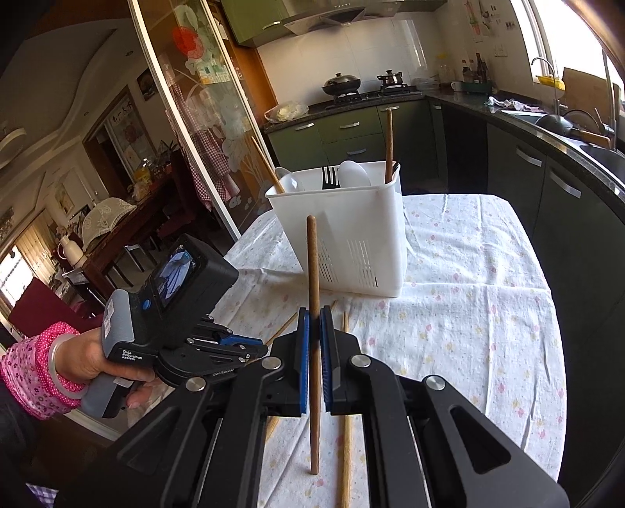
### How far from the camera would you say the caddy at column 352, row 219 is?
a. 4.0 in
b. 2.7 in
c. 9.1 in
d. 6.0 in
c.

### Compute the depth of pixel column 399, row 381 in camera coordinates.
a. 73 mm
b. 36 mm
a.

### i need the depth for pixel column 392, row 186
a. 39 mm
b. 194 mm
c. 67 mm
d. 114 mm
b.

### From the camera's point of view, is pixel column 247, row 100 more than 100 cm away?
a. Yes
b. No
a.

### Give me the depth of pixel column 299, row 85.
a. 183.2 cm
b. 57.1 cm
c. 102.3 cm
a.

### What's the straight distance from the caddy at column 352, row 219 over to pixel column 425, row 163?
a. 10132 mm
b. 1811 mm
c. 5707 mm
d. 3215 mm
b.

